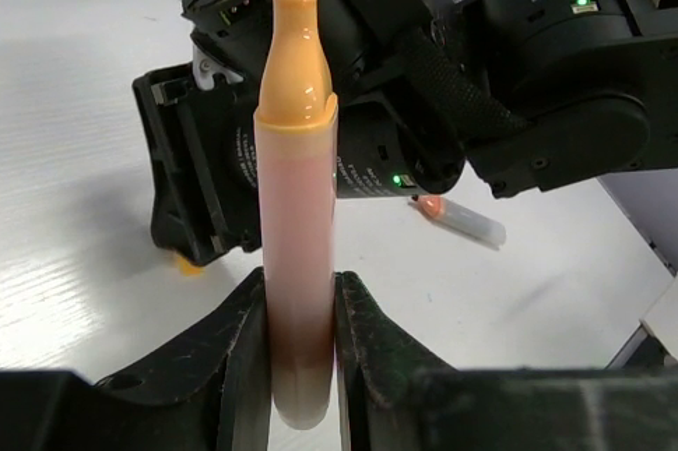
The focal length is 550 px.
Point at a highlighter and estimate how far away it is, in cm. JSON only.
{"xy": [297, 113], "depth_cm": 9.2}
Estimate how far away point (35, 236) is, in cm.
31.3
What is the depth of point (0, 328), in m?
0.281
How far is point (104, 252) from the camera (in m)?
0.328
